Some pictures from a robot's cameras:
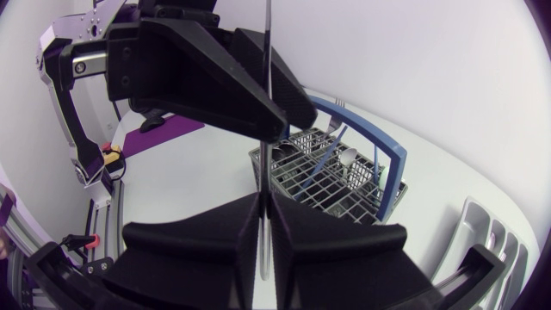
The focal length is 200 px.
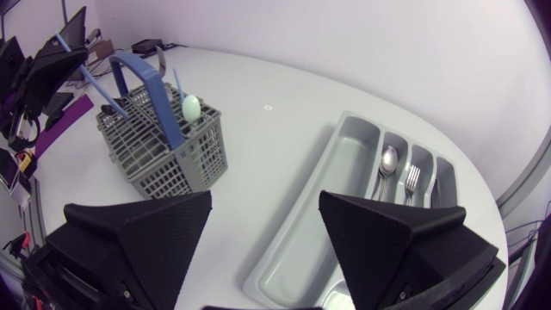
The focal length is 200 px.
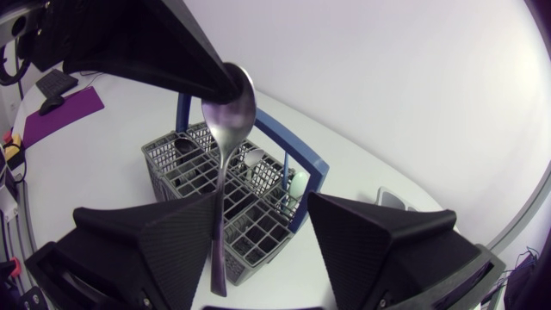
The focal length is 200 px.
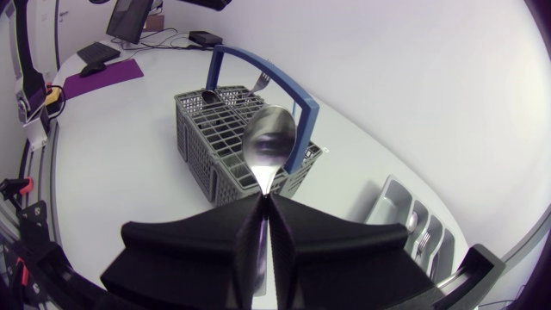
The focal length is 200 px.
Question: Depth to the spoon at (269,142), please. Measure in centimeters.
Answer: Around 11 centimeters.

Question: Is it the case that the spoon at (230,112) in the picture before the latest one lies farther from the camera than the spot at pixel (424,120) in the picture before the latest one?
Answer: No.

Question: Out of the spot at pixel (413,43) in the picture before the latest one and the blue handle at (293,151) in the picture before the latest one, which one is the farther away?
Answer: The spot at pixel (413,43) in the picture before the latest one, it's more distant.

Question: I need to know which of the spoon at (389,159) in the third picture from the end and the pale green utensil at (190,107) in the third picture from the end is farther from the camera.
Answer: I think the spoon.

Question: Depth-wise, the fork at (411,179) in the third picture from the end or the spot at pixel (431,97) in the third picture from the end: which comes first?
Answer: The fork at (411,179) in the third picture from the end is closer.

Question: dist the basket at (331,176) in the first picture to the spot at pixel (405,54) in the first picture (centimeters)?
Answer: Estimated: 54 centimeters.

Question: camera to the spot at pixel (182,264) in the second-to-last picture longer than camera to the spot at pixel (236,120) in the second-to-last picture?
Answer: No.

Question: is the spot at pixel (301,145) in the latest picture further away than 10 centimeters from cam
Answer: Yes.

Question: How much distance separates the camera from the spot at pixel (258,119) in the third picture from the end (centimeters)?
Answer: Maybe 43 centimeters.

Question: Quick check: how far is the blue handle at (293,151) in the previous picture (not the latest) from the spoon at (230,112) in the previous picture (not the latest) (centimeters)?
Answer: It comes to 8 centimeters.

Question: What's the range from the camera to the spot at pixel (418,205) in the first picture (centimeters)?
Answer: About 31 centimeters.

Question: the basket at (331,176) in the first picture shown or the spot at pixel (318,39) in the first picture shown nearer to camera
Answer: The basket at (331,176) in the first picture shown is nearer the lens.

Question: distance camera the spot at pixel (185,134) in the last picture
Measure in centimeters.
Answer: Its depth is about 30 centimeters.

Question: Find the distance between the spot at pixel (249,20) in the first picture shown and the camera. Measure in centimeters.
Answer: The depth is 118 centimeters.

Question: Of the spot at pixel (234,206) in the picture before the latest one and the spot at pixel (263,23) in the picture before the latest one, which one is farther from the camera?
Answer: The spot at pixel (263,23) in the picture before the latest one is the farther one.

